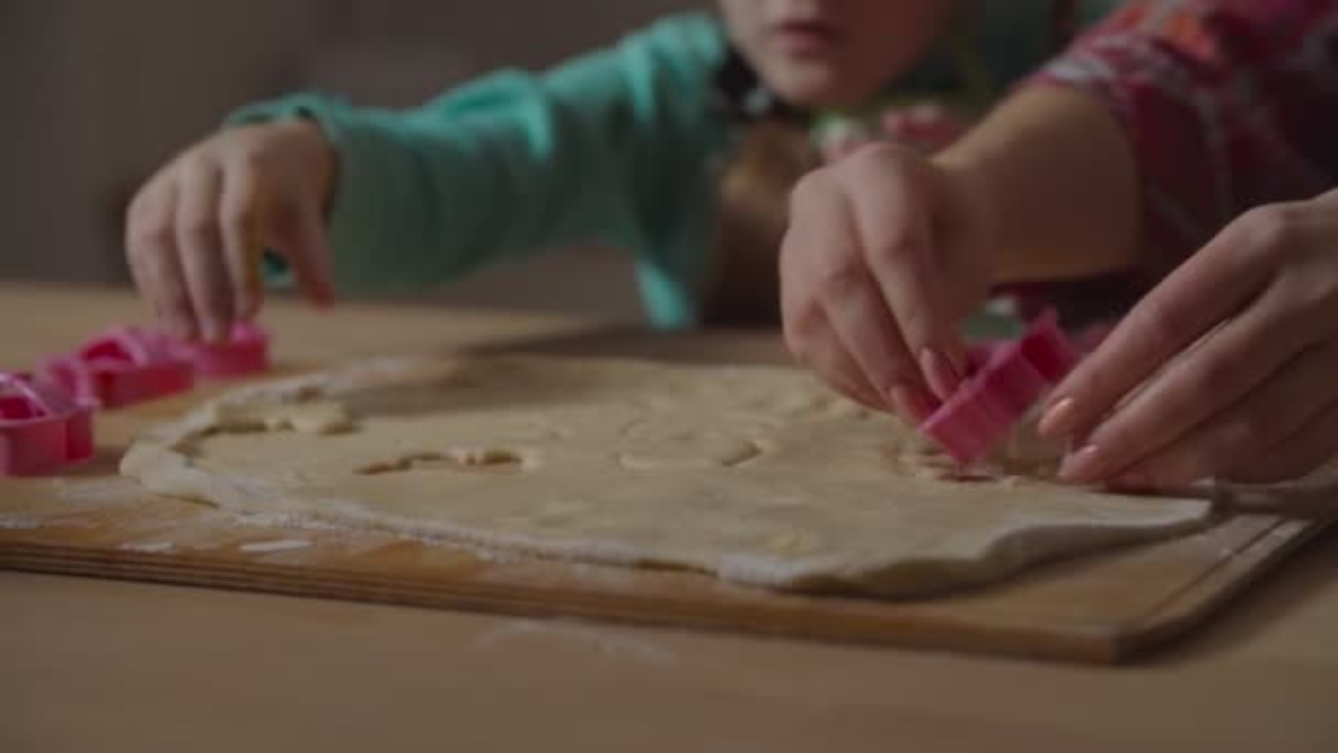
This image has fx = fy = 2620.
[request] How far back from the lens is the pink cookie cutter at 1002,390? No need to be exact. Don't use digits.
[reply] Eighty-six centimetres.
